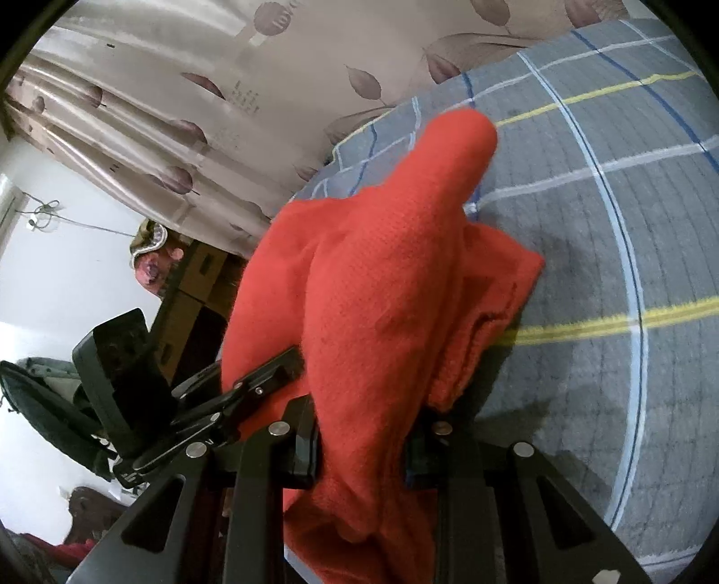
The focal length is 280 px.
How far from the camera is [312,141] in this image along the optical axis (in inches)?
21.56

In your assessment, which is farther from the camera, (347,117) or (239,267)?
(239,267)

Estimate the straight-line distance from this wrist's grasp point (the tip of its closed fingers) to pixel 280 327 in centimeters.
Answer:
5.5

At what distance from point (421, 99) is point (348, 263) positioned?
446 millimetres

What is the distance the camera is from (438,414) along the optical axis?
8.8cm

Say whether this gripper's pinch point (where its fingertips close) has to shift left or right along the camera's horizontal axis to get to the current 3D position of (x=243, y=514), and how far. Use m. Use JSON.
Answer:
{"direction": "left", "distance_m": 0.026}

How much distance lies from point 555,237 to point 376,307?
0.124 meters

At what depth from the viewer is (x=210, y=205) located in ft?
2.530

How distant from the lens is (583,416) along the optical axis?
0.078m

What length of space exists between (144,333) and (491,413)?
9.33 inches

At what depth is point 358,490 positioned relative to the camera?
6.8 centimetres

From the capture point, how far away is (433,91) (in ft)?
1.111

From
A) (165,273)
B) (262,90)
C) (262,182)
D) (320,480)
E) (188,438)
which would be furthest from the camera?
(165,273)

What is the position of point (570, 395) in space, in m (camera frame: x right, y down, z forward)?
(0.090, 0.038, 0.087)

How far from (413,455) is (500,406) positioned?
6.4cm

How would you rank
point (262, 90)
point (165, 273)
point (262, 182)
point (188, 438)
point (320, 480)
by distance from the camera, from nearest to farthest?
point (320, 480) → point (188, 438) → point (262, 90) → point (262, 182) → point (165, 273)

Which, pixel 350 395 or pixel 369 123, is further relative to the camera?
pixel 369 123

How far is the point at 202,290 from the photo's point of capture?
1045mm

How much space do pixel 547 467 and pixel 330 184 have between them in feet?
1.675

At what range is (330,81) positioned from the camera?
1.287 ft

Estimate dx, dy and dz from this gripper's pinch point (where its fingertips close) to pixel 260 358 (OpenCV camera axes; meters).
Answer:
(-0.059, -0.005, 0.025)

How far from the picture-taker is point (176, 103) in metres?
0.420

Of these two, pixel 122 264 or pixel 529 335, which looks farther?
pixel 122 264

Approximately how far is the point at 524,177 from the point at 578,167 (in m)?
0.044

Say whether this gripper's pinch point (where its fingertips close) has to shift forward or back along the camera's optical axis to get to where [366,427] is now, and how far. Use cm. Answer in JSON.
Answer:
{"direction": "back", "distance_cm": 5.9}

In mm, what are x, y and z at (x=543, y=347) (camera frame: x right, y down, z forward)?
(86, 20, 107)

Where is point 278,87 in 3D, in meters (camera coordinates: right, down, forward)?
(-0.159, -0.432, 0.410)
